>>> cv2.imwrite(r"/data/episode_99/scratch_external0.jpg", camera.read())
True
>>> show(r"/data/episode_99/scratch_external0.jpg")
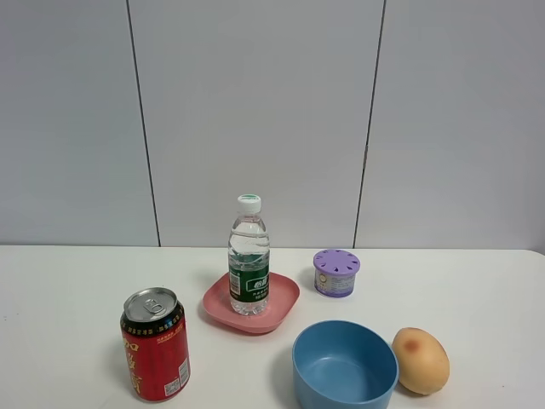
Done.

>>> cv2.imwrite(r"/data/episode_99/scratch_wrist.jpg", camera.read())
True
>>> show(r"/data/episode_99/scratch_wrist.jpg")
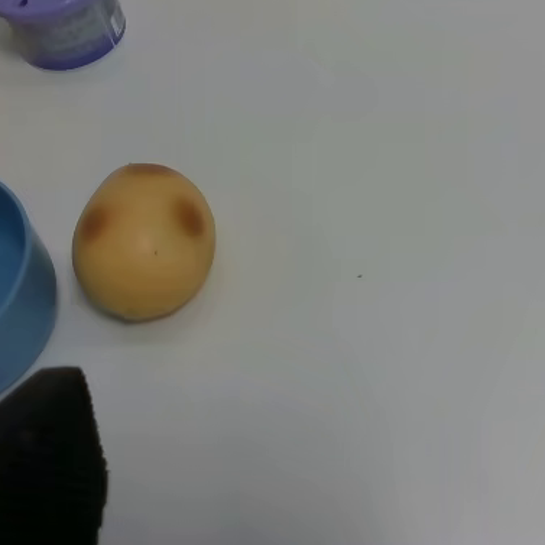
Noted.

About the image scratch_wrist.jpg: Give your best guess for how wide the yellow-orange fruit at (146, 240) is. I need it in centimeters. 6.3
